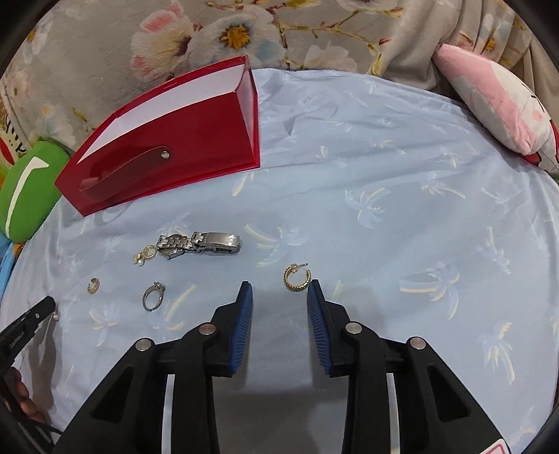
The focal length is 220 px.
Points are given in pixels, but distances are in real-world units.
Euclidean distance the point at <452, 232> to the point at <196, 176>: 27 cm
the point at <443, 267> z-depth: 12 cm
depth of the point at <408, 320>: 11 cm
the point at <443, 267> to the point at <363, 169> dist: 12 cm
